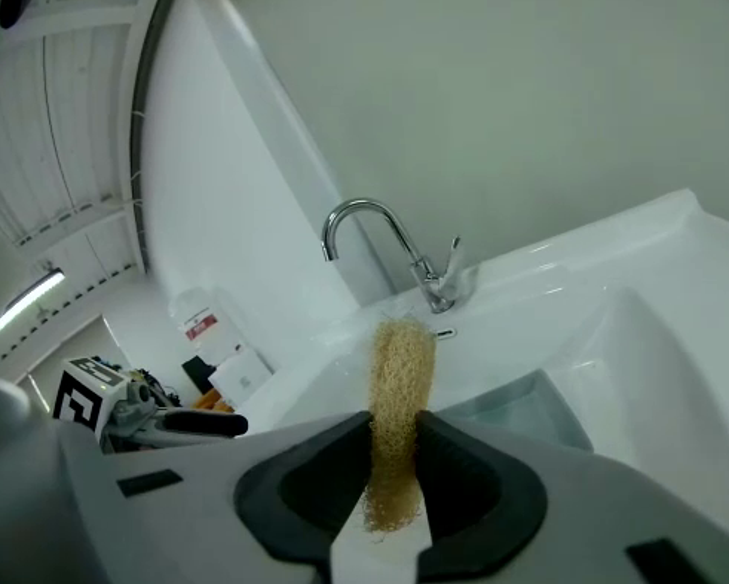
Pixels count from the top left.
**Question:** Depth to the sponge at <398, 415>, please. Answer in mm. Number only.
**Answer:** 95

**Question:** how far past the pan at <533, 400> is the point at <486, 314>, depth-wise
Answer in mm. Number only.
**Answer:** 82

**Question:** What depth would a depth sensor at the camera report for the point at <505, 360> in mm? Number only.
**Answer:** 317

